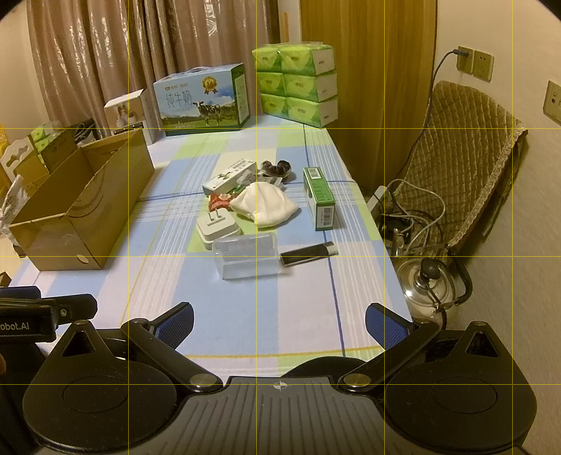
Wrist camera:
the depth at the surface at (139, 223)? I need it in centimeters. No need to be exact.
Roughly 48 cm.
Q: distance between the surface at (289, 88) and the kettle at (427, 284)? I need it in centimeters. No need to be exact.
Roughly 66 cm.
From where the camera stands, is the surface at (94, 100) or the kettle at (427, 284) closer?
The kettle at (427, 284).
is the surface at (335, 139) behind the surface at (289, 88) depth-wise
Yes.
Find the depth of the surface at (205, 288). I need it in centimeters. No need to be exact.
Roughly 36 cm.
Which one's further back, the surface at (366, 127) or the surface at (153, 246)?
The surface at (366, 127).
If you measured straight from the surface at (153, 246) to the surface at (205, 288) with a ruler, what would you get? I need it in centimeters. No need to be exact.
Roughly 15 cm.
